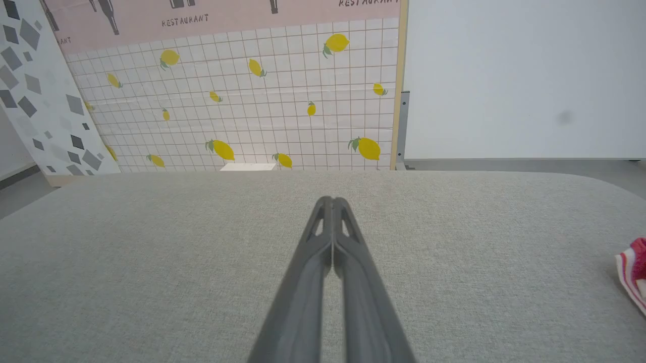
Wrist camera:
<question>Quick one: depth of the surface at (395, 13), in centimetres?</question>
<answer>72.8 centimetres</answer>
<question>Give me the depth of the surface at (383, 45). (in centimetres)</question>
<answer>77.1 centimetres</answer>
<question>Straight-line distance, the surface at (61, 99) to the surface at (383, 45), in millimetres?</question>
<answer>1352 millimetres</answer>
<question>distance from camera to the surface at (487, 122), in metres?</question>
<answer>1.005 metres</answer>
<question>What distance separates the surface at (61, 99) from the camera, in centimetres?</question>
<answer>102.8 centimetres</answer>
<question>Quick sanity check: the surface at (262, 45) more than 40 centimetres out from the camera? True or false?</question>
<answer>true</answer>
